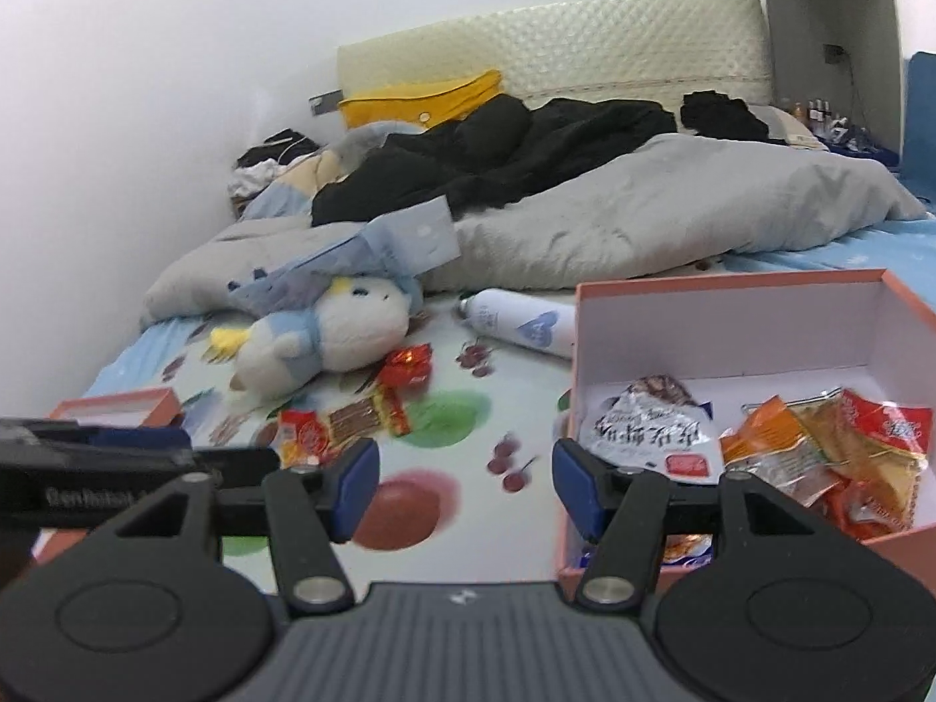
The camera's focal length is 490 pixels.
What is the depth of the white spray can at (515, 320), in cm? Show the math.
Actual span: about 5.8 cm
Opposite edges: (511, 342), (521, 293)
Span in pixels = sqrt((521 - 511)^2 + (342 - 293)^2) = 50 px
Distance from the camera = focal length * actual span / span in pixels = 490 * 5.8 / 50 = 56.8 cm
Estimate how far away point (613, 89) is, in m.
1.71
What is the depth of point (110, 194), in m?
1.22
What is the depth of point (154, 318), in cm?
91.4
